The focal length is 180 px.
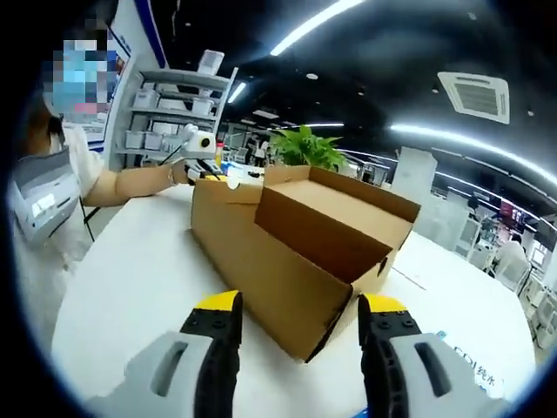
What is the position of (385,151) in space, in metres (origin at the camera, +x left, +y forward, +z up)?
(-2.762, 4.757, 1.822)

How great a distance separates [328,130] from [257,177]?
4679 mm

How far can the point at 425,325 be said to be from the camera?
0.186 meters

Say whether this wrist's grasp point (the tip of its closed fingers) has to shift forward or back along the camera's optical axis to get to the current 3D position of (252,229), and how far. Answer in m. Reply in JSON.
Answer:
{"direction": "forward", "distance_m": 0.036}

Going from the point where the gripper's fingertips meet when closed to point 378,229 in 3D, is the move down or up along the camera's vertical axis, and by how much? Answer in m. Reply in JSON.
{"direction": "up", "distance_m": 0.030}

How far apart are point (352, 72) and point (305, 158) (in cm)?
260.9

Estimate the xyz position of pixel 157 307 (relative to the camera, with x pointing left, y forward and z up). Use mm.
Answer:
(135, 126, -94)

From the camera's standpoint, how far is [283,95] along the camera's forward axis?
3830 millimetres

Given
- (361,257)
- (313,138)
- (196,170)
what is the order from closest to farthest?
(361,257)
(196,170)
(313,138)

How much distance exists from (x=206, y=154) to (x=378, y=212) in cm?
39.5

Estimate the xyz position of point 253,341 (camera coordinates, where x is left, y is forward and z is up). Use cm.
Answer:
(3.7, 13.6, -11.9)

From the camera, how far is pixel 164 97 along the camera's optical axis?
2436mm

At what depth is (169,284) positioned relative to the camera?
0.162 metres

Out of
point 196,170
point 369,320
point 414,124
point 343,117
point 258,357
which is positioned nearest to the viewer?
point 369,320

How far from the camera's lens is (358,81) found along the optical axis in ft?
7.817

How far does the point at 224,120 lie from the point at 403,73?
5.044 metres

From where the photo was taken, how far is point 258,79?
3217mm

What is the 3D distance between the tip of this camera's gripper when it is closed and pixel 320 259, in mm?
163

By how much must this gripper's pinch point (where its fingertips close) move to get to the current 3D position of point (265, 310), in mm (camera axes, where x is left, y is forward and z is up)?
(37, 26, -36)

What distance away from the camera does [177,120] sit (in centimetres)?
222.5

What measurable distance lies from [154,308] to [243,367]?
0.336ft

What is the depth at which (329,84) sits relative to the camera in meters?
2.830

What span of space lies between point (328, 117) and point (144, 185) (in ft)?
16.748

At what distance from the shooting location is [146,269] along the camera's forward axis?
16.4 cm

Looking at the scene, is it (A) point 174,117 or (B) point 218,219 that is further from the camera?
(A) point 174,117

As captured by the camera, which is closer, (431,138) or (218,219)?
(218,219)

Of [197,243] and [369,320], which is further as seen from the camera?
[197,243]
